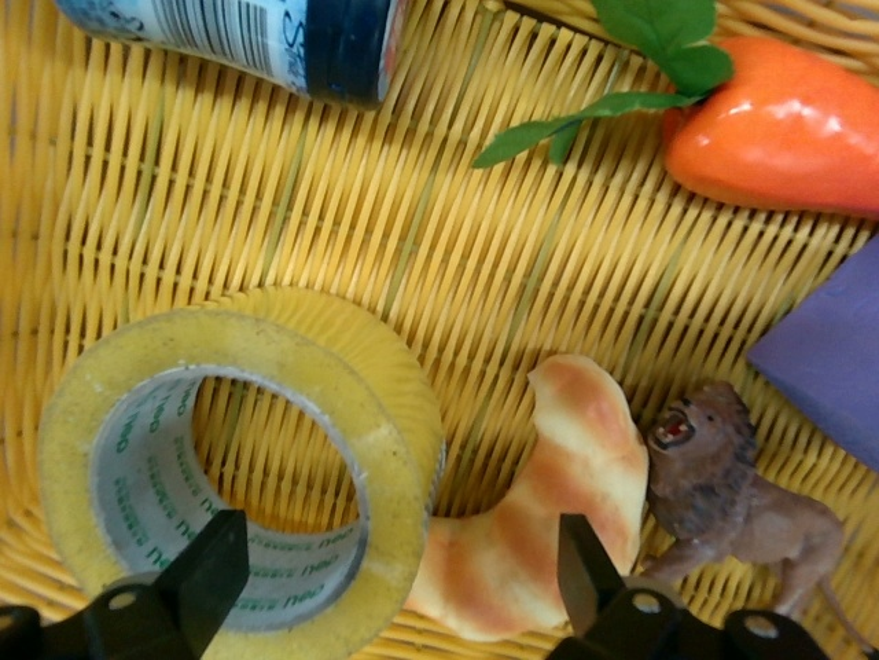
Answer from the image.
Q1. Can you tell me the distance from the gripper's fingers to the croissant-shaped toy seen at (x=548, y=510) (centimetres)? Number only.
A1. 4.8

